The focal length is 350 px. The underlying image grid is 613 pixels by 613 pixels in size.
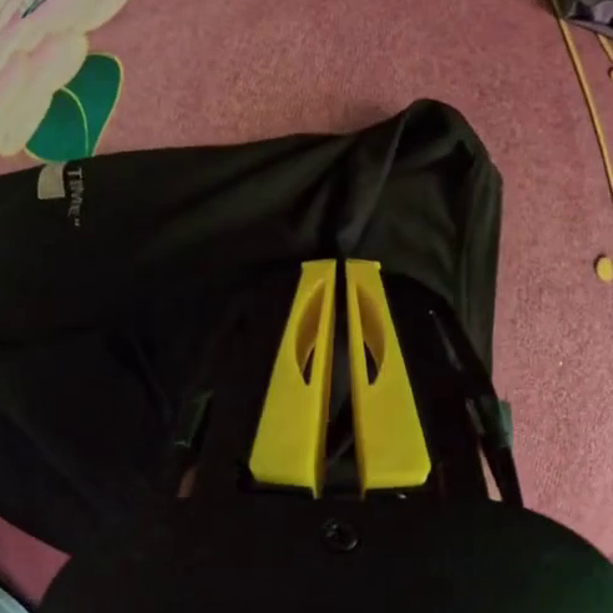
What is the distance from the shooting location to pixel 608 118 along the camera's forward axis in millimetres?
188

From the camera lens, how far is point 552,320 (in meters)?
0.19

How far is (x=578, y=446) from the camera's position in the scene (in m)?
0.18

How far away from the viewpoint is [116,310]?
23.0 cm

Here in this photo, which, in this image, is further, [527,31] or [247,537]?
[527,31]

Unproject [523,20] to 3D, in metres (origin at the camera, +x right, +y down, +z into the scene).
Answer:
(0.192, -0.252, 0.204)

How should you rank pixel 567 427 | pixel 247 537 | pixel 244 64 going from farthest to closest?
1. pixel 244 64
2. pixel 567 427
3. pixel 247 537

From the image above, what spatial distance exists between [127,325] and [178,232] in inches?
2.93

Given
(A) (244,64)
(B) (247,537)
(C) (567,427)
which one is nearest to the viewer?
(B) (247,537)

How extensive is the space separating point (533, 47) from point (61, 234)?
42.4cm

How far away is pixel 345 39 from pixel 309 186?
0.14 meters

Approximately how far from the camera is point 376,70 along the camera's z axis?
22.0cm

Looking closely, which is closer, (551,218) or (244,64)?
(551,218)

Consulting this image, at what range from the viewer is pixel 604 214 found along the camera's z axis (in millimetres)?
187

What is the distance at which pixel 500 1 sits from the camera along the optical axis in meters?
0.21

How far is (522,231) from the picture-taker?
197 millimetres

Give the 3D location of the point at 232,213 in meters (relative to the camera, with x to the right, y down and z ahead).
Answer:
(-0.049, -0.059, 0.217)

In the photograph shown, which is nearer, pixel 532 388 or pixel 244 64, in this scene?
pixel 532 388

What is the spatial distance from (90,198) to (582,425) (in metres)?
0.40

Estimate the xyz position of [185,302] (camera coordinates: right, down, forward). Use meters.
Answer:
(-0.080, -0.002, 0.222)

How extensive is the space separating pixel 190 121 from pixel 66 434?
0.852 ft

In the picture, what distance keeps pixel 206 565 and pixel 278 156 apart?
219mm

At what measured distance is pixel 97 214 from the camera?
0.23 metres
